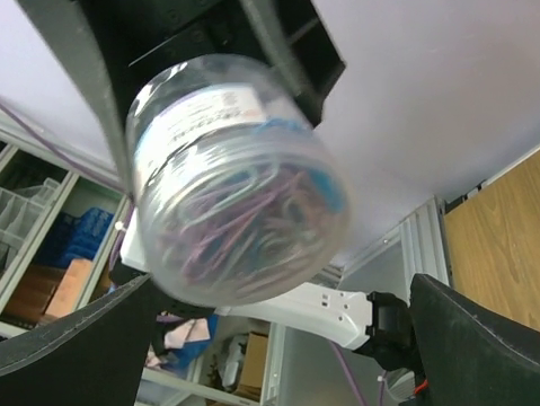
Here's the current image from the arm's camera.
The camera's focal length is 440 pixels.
**Question:** At what distance from the camera does the point at (344, 78) appear? A rough figure will do. Tell me briefly.
**Answer:** 25 inches, roughly.

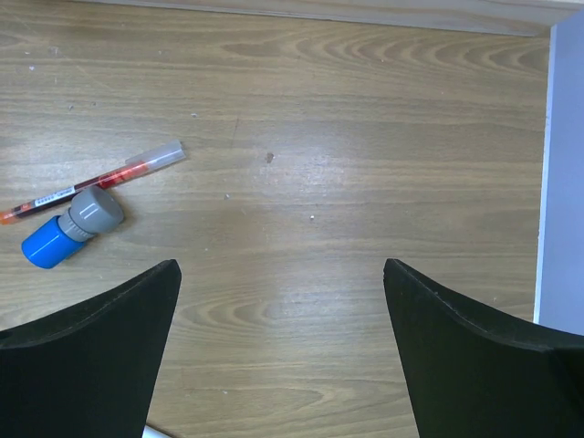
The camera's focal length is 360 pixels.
**Question:** At what distance from the camera does the point at (365, 265) appear? A rough figure will do. Tell me briefly.
**Answer:** 12 inches, roughly.

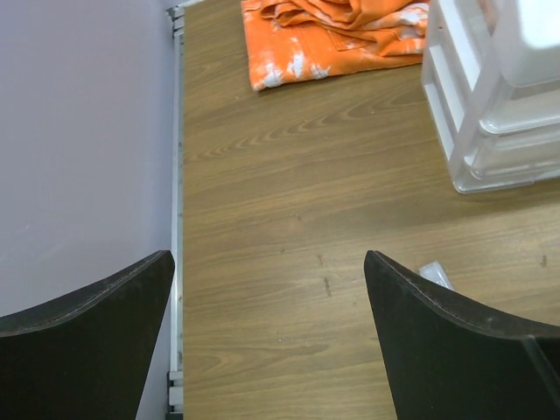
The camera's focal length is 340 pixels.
**Question:** At what distance from the camera does the point at (388, 270) appear? A rough figure will do. Tell me briefly.
**Answer:** 5 inches, roughly.

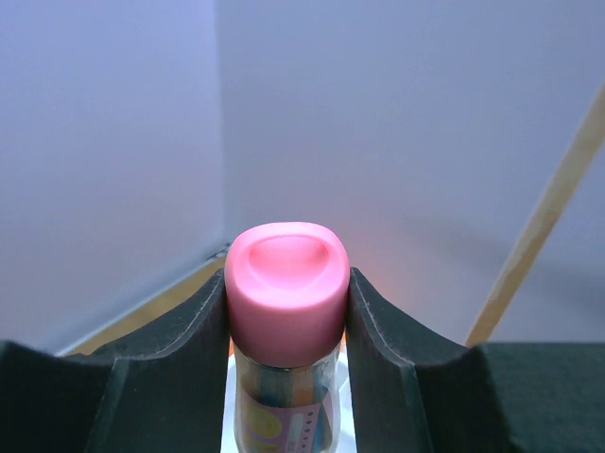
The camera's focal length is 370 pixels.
**Question:** At what distance from the camera does the point at (169, 327) appear? A rough figure will do. Tell me briefly.
**Answer:** 3 inches, roughly.

